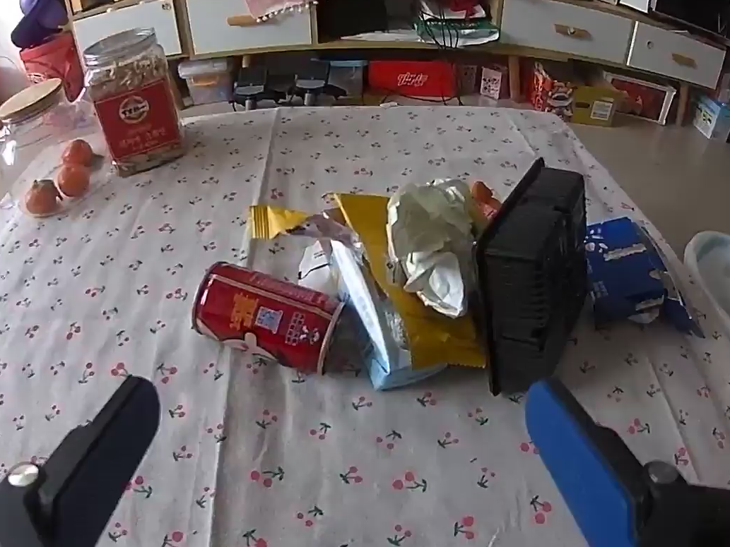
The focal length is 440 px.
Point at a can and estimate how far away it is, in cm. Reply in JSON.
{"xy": [285, 322], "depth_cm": 24.6}
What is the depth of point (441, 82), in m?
1.281
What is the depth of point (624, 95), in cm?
123.4
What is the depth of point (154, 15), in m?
1.058
